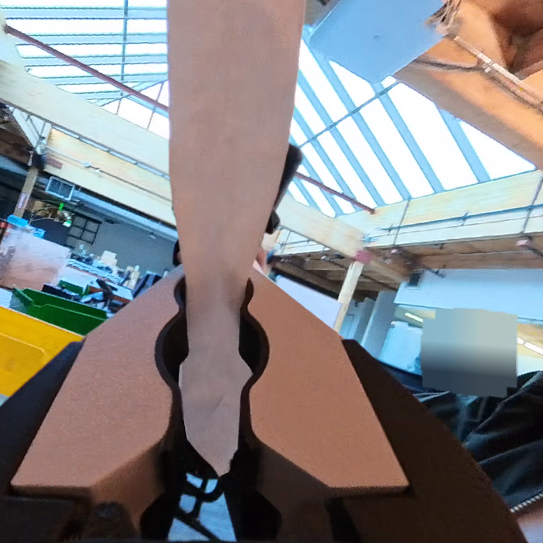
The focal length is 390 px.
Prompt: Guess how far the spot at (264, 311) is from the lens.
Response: Roughly 105 millimeters from the viewpoint.

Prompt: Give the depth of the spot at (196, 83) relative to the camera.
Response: Looks like 93 millimeters.

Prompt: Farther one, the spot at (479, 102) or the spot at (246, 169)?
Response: That's the spot at (479, 102).

